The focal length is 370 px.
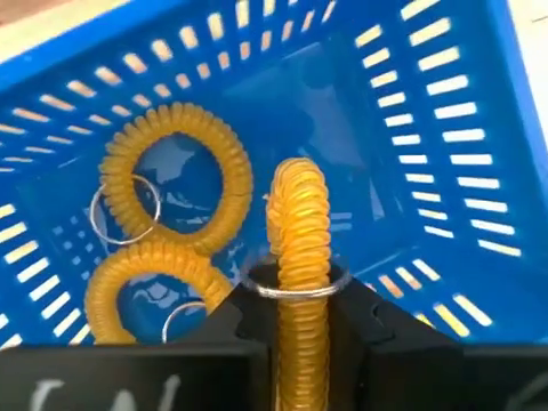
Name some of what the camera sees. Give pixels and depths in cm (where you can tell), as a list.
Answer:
- blue mesh basket (486, 171)
- orange spring keychain (298, 244): 8.8 cm

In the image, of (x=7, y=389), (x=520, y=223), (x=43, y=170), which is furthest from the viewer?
(x=43, y=170)

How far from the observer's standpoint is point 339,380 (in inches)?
2.94

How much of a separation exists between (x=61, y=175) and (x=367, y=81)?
0.356ft

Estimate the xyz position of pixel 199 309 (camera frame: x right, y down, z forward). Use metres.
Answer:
(-0.028, 0.040, 0.139)

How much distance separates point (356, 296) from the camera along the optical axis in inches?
3.03

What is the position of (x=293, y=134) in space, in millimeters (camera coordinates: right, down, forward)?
(7, -25, 130)

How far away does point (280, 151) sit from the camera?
13.1 cm

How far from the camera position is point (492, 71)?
0.272ft

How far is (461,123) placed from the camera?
9.8 cm

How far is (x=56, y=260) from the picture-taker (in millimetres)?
126

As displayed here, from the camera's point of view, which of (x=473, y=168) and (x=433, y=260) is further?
(x=433, y=260)

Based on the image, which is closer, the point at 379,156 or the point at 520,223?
the point at 520,223

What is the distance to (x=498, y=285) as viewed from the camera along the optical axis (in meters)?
0.110

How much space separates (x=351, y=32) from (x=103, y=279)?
4.50 inches

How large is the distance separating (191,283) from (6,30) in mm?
100

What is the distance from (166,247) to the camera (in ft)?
0.390
